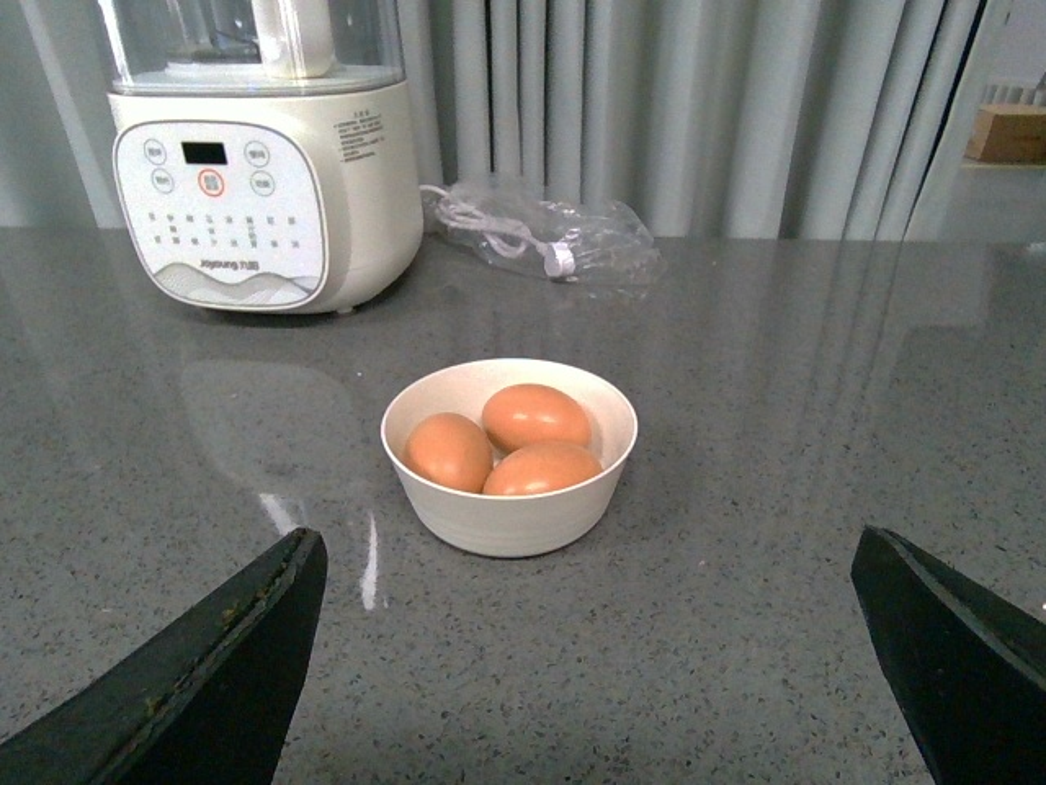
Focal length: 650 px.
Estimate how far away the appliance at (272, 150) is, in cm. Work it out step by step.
Physical size ≈ 21.1 cm
Edges: (115, 165), (410, 138)
Size in the image = sqrt((410 - 115)^2 + (165 - 138)^2) = 296 px
Distance from the camera = focal length * physical size / size in the image = 650 * 21.1 / 296 = 46.3 cm
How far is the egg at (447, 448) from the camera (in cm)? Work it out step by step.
Physical size ≈ 4.3 cm
Edges: (410, 432), (491, 468)
Size in the image = sqrt((491 - 410)^2 + (468 - 432)^2) = 89 px
Distance from the camera = focal length * physical size / size in the image = 650 * 4.3 / 89 = 31.4 cm
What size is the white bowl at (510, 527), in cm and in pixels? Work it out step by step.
Physical size ≈ 10.9 cm
Edges: (391, 457), (625, 457)
Size in the image = 625 - 391 = 234 px
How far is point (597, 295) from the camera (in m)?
0.569
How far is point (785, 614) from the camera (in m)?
0.265
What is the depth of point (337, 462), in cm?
35.5
